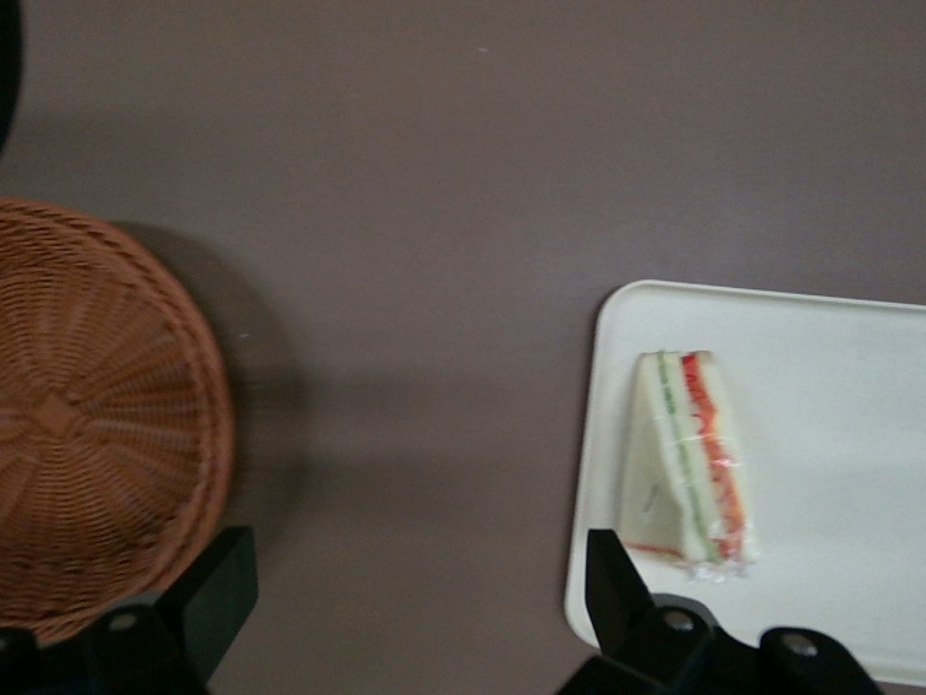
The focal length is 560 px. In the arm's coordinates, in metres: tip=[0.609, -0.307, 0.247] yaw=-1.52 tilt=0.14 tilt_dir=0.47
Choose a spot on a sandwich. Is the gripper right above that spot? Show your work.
Sandwich: at (689, 464)
Spot straight below the gripper: (467, 413)
Error right in the image ≈ 0.134 m
Error up in the image ≈ -0.021 m
Image right, in the arm's axes = (cos(yaw), sin(yaw)) = (cos(-1.52), sin(-1.52)) = (0.051, -0.999)
Image up, in the arm's axes = (-sin(yaw), cos(yaw)) = (0.999, 0.051)
Move = error right * image right + error up * image up = 0.134 * (0.051, -0.999) + (-0.021) * (0.999, 0.051) = (-0.014, -0.135) m
Goal = tip + move = (0.609, -0.307) + (-0.014, -0.135) = (0.595, -0.442) m
Length of the move = sqrt((-0.014)^2 + (-0.135)^2) = 0.136 m
Lined up (within 0.02 m)? 0.136 >= 0.02, so no
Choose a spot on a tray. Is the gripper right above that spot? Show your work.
Tray: at (854, 478)
Spot straight below the gripper: (467, 413)
Error right in the image ≈ 0.273 m
Error up in the image ≈ -0.048 m
Image right, in the arm's axes = (cos(yaw), sin(yaw)) = (cos(-1.52), sin(-1.52)) = (0.051, -0.999)
Image up, in the arm's axes = (-sin(yaw), cos(yaw)) = (0.999, 0.051)
Move = error right * image right + error up * image up = 0.273 * (0.051, -0.999) + (-0.048) * (0.999, 0.051) = (-0.034, -0.275) m
Goal = tip + move = (0.609, -0.307) + (-0.034, -0.275) = (0.575, -0.582) m
Length of the move = sqrt((-0.034)^2 + (-0.275)^2) = 0.277 m
Lined up (within 0.02 m)? 0.277 >= 0.02, so no
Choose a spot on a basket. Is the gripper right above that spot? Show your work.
Basket: at (87, 420)
Spot straight below the gripper: (467, 413)
Error right in the image ≈ -0.274 m
Error up in the image ≈ -0.002 m
Image right, in the arm's axes = (cos(yaw), sin(yaw)) = (cos(-1.52), sin(-1.52)) = (0.051, -0.999)
Image up, in the arm's axes = (-sin(yaw), cos(yaw)) = (0.999, 0.051)
Move = error right * image right + error up * image up = -0.274 * (0.051, -0.999) + (-0.002) * (0.999, 0.051) = (-0.016, 0.274) m
Goal = tip + move = (0.609, -0.307) + (-0.016, 0.274) = (0.593, -0.033) m
Length of the move = sqrt((-0.016)^2 + 0.274^2) = 0.274 m
Lined up (within 0.02 m)? 0.274 >= 0.02, so no
